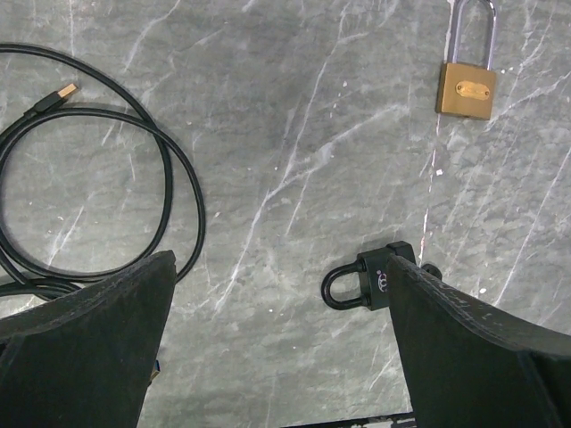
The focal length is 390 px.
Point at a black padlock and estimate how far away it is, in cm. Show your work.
Position in the image: (368, 267)
Edges: (361, 254), (378, 308)
Span in the image = √((378 − 361)² + (308 − 254)²) = 57 px
True span ≈ 5.2 cm
Distance from the camera = focal length × true span / span in the image = 390 × 5.2 / 57 = 35.6 cm
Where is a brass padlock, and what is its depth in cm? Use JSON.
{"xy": [467, 80], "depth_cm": 35.4}
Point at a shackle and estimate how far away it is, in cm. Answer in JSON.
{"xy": [489, 46], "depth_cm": 37.2}
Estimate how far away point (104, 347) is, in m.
0.095
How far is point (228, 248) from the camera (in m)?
0.326
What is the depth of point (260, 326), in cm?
34.4
